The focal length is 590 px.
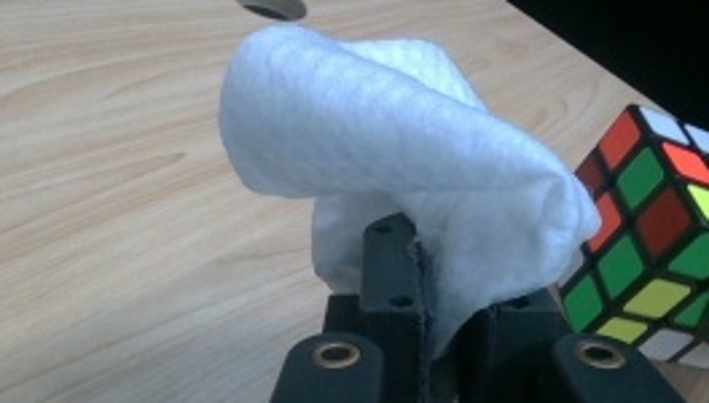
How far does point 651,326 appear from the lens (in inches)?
6.59

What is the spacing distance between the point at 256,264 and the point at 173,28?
17.0 cm

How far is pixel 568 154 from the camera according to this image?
1.211 feet

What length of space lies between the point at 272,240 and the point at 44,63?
13.9 centimetres

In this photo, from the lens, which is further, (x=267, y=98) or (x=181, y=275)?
(x=181, y=275)

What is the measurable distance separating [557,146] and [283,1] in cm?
20.9

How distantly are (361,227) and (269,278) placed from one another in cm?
12.1

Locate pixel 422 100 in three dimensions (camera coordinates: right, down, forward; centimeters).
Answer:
(1.1, -1.6, 9.3)

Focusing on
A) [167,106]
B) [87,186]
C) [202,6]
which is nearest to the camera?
[87,186]

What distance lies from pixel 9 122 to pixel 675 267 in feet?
0.810

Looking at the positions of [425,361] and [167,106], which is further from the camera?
[167,106]

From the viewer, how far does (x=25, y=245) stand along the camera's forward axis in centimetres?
20.2

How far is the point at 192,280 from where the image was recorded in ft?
0.695

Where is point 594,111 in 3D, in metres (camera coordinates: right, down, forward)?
(0.179, -0.066, 0.431)

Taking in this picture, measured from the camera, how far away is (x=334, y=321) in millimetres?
89

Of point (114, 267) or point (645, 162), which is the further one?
point (114, 267)

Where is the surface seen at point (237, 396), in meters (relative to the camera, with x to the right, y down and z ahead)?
(-0.037, 0.063, 0.184)

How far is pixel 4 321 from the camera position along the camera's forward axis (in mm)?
180

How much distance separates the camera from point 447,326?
3.50 inches

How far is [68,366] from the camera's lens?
0.175 m

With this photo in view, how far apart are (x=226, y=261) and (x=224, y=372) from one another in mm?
47

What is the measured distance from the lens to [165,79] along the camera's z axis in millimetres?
296

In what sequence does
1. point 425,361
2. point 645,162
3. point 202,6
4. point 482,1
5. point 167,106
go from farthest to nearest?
point 482,1
point 202,6
point 167,106
point 645,162
point 425,361
